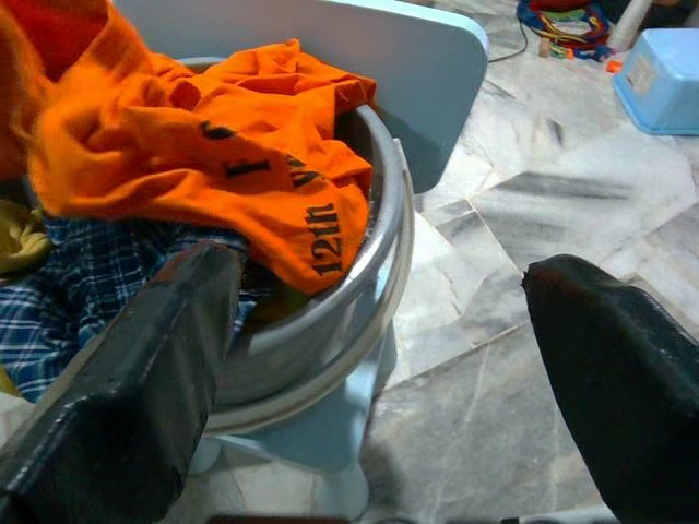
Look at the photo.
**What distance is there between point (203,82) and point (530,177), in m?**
About 1.03 m.

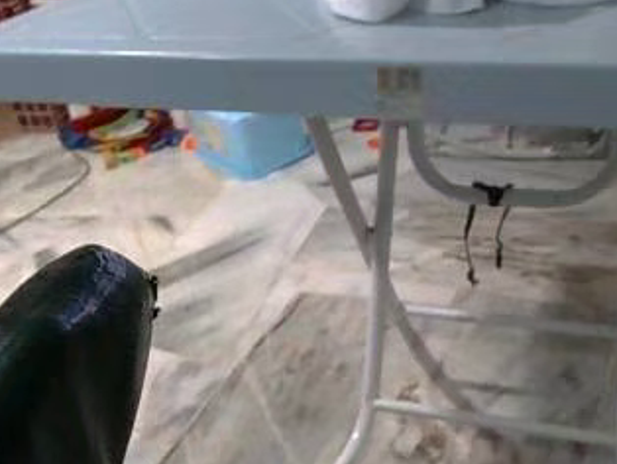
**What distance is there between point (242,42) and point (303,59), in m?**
About 0.06 m.

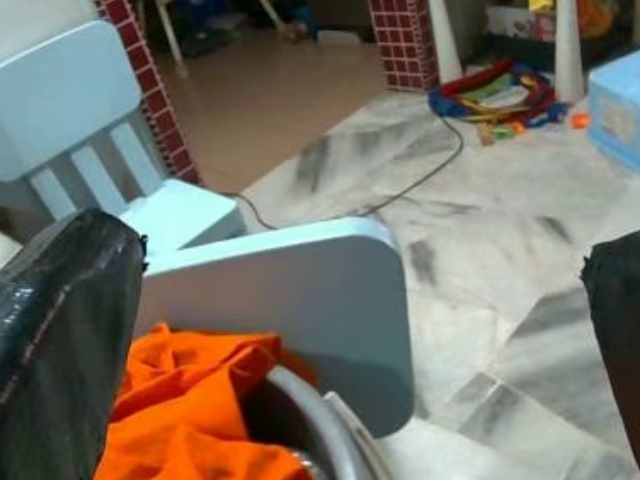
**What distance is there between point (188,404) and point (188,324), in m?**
About 0.11 m.

